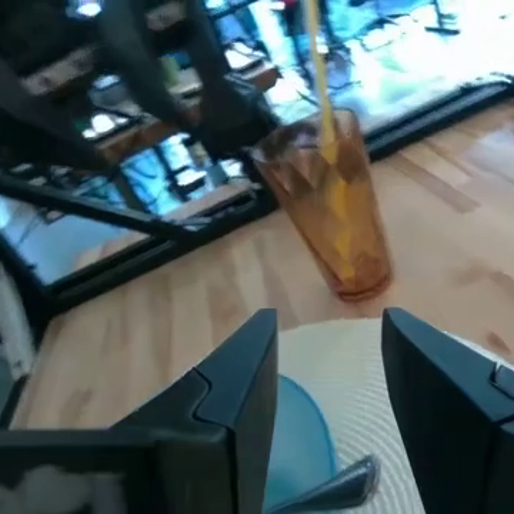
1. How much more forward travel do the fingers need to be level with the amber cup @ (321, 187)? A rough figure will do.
Approx. 26 centimeters
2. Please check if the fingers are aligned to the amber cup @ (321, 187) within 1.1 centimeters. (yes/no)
No
